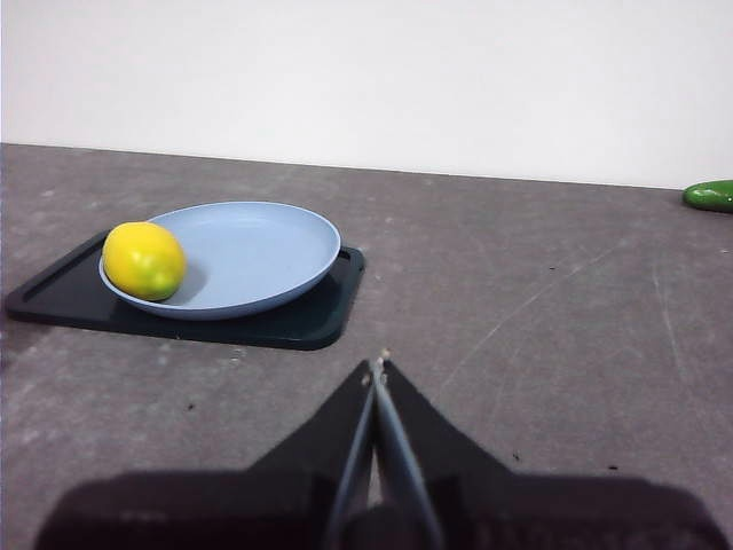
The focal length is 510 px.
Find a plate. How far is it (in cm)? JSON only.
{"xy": [258, 258], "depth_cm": 48.0}
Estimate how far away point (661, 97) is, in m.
0.689
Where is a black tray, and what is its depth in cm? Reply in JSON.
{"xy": [310, 320], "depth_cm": 40.1}
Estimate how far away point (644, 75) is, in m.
0.680
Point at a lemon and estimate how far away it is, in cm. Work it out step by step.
Location: (143, 260)
Opposite edges: (104, 243), (183, 277)
Apparent size = sqrt((183 - 104)^2 + (277 - 243)^2) = 86 px
Real size: about 6.4 cm
Depth = focal length * real size / apparent size = 510 * 6.4 / 86 = 38.0 cm
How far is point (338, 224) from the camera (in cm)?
59.1
